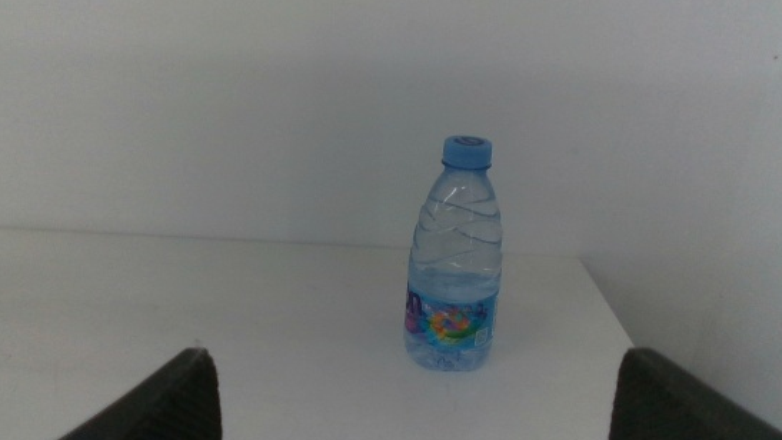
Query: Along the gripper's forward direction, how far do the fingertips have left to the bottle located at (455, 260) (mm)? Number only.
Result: 301
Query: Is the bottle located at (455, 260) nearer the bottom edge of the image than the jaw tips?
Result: no
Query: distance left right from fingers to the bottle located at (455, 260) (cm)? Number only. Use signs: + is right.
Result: 4.1
